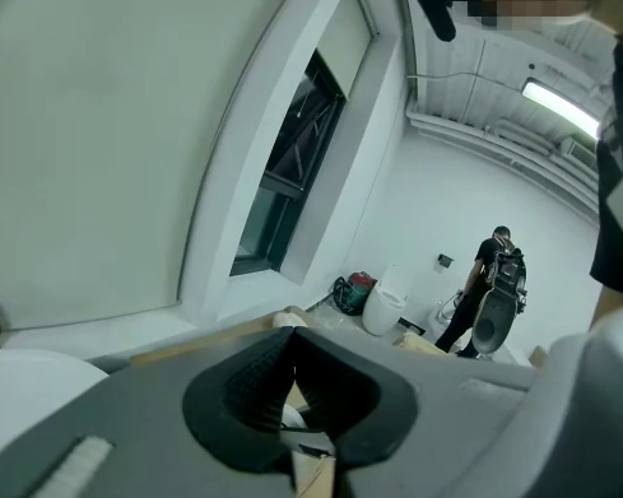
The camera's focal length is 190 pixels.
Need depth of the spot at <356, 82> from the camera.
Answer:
About 113.7 cm.
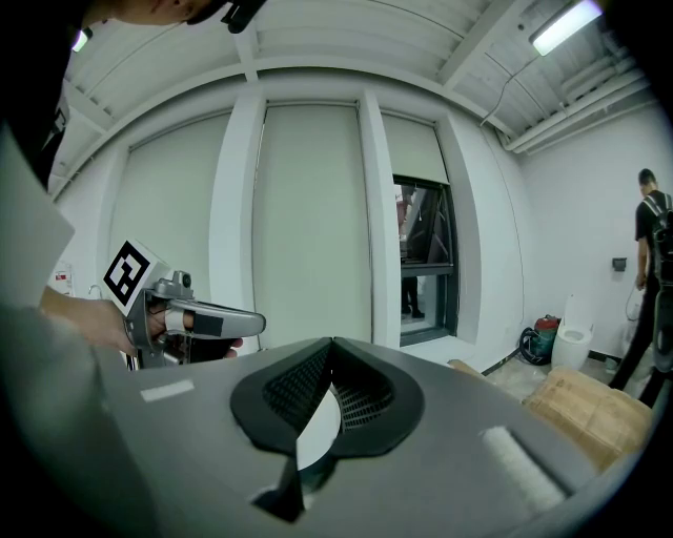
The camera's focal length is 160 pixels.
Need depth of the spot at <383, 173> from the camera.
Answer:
About 88.9 cm.
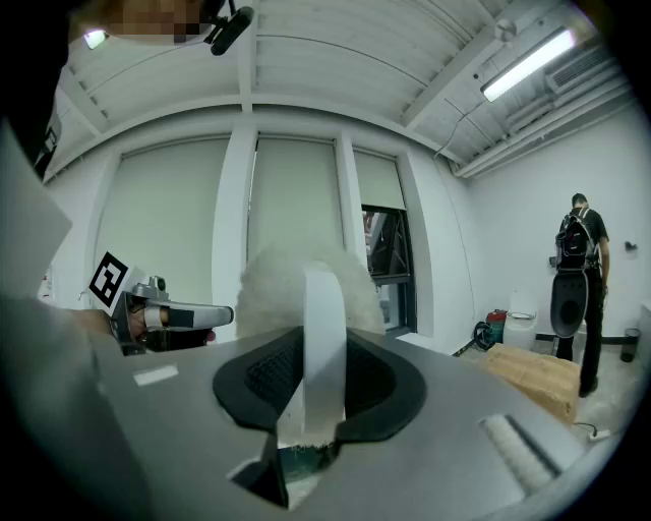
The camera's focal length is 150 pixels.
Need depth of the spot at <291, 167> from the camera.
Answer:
About 128.9 cm.
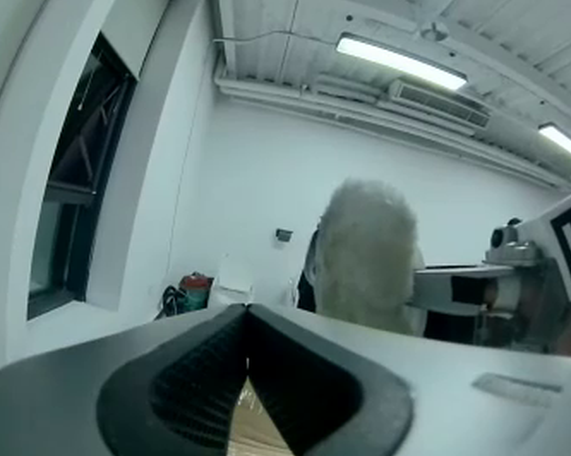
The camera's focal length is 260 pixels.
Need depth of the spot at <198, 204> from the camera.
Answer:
About 279.1 cm.
